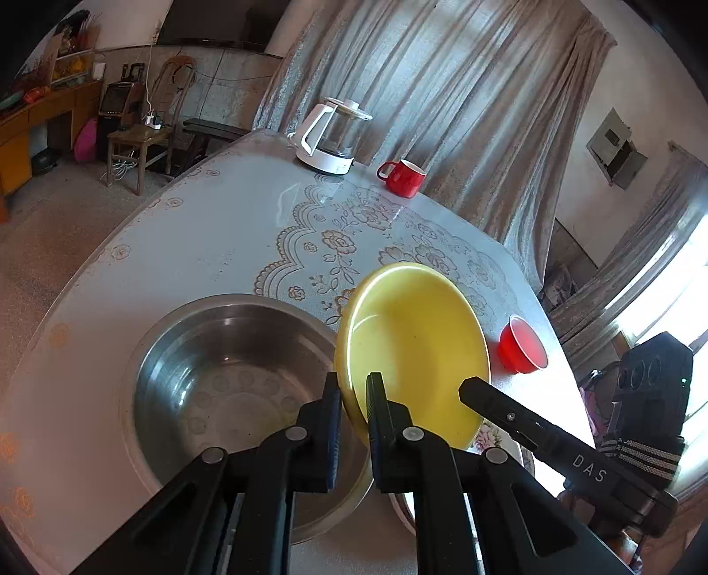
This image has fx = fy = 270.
The spot at pixel 217,297 has a depth from the camera of 18.6 cm.
The spot at pixel 540,430 appears at a camera distance of 10.5 cm.
The camera is separated from the spot at pixel 263,137 by 59.3 cm.
The range from the camera to the spot at pixel 242,123 is 148.9 cm.
Out of the spot at pixel 182,208 and the spot at pixel 368,530, the one further from the camera is the spot at pixel 182,208.
Along the camera's viewing axis, the spot at pixel 312,281 is 32.5 cm out.
The actual distance between the spot at pixel 217,297 and the spot at pixel 540,430 is close to 22.5 cm.
